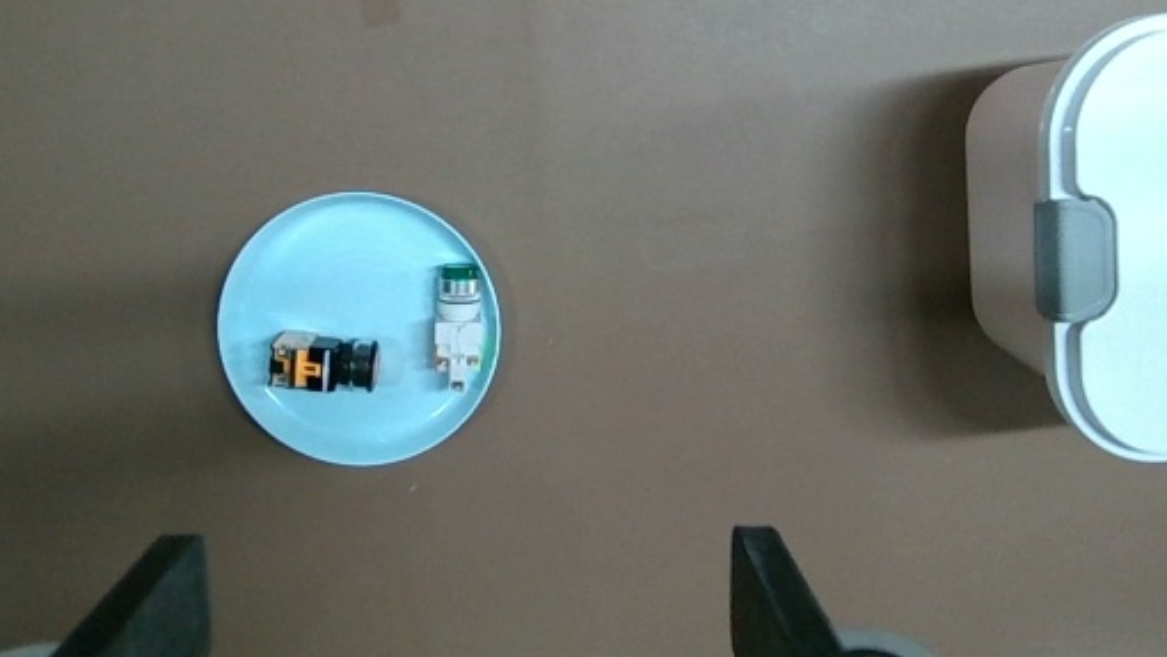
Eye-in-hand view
Pushed sideways the short way to the frame's border, which border does the orange switch hit, right or left? left
Which side of centre would the orange switch appear on in a copy of this photo wrongly mirrored left-to-right once, right or left? right
